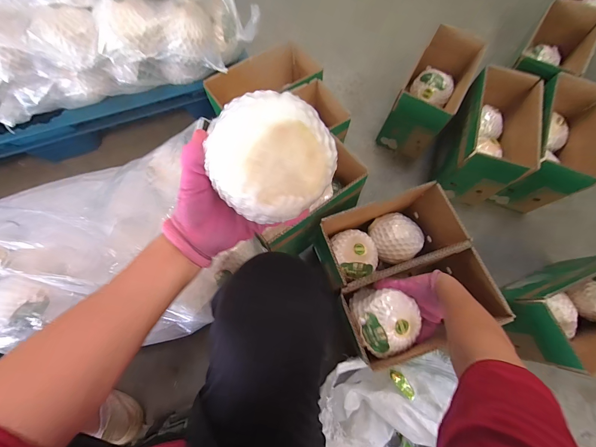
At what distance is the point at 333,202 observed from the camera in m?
0.614

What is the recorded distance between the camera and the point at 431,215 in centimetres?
66.8

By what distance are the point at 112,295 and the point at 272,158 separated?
205mm

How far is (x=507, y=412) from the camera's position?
23.1 cm

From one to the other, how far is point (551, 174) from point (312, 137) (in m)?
0.722

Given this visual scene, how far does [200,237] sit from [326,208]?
0.352 m

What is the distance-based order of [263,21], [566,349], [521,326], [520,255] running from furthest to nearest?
[263,21] > [520,255] > [521,326] > [566,349]

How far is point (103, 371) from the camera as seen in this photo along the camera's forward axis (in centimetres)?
25.9

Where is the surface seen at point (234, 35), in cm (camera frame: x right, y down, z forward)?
(-16.0, -47.8, 72.8)

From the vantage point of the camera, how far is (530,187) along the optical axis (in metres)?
0.717

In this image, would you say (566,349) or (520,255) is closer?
(566,349)

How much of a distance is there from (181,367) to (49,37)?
754mm

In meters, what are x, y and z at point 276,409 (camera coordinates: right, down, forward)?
(-0.024, 0.203, 0.314)

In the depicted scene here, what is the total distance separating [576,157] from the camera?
72.8 centimetres

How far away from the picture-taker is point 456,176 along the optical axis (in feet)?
2.451

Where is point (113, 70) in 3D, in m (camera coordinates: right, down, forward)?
(-0.437, -0.363, 0.678)

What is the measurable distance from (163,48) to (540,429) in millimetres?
826

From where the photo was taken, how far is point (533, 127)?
26.52 inches

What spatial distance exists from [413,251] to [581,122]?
56.9cm

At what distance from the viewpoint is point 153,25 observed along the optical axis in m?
0.600

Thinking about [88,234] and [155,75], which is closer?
[88,234]

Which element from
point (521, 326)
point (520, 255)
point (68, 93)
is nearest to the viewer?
point (521, 326)

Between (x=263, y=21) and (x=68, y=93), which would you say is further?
(x=263, y=21)
